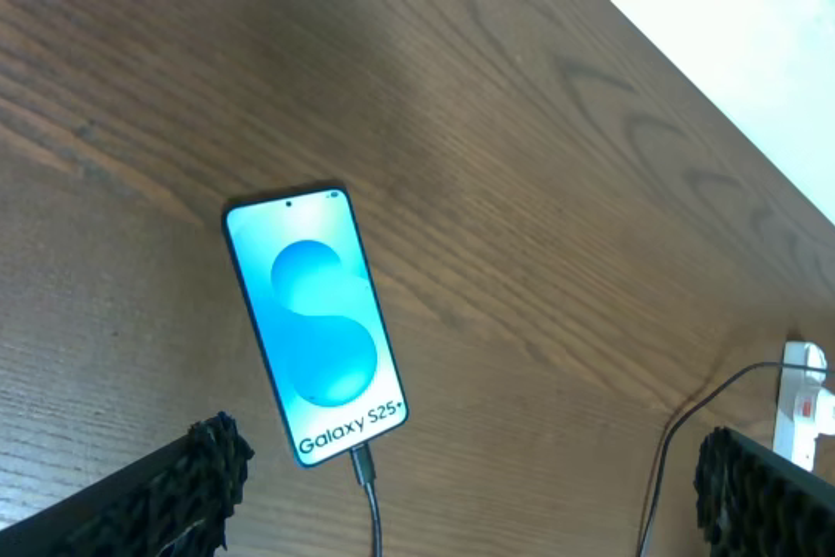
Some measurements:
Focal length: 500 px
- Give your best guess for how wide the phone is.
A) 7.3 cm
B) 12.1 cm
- A)
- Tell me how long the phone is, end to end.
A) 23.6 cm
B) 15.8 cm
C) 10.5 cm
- B)
